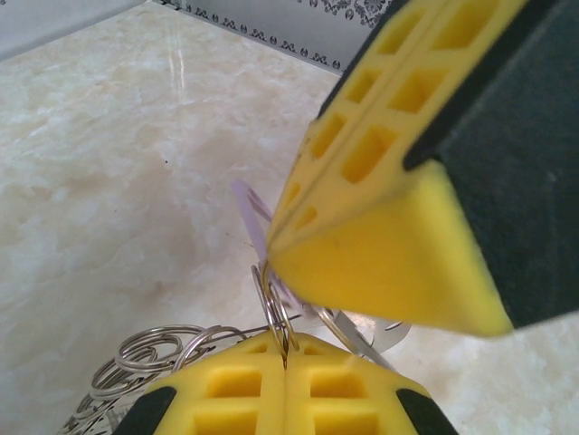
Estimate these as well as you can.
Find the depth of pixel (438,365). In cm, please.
25.5
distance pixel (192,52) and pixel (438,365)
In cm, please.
46.8
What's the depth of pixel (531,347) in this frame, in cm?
27.3
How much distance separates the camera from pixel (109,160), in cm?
33.9
